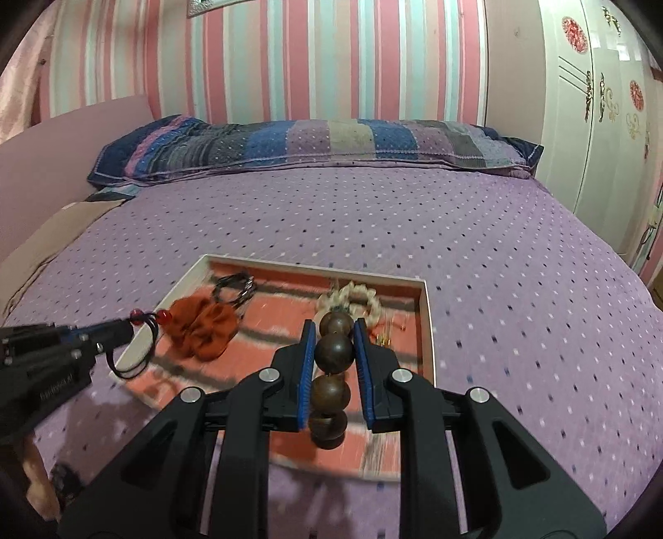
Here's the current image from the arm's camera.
- Is the spot at x=418, y=145 less than 0.5 m out from the lens?
A: Yes B: No
- B
- What's farther from the viewpoint: the spot at x=261, y=81 or the spot at x=515, y=103?
A: the spot at x=515, y=103 B: the spot at x=261, y=81
- B
- What is the depth value of the spot at x=228, y=207?
A: 1.227 m B: 0.610 m
- B
